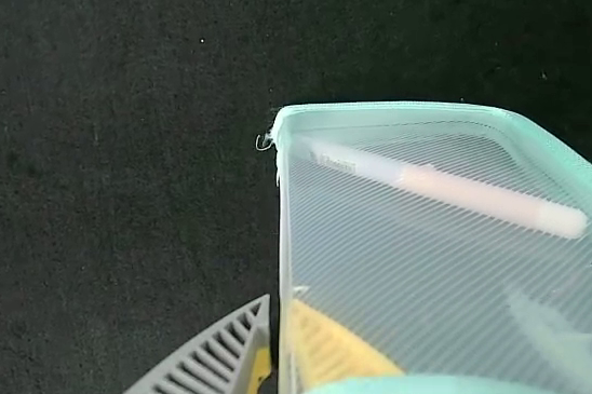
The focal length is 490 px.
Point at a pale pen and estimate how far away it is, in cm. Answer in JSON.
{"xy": [443, 186], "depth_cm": 19.2}
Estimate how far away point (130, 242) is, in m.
0.255
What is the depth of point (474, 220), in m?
0.182
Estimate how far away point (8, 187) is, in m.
0.253
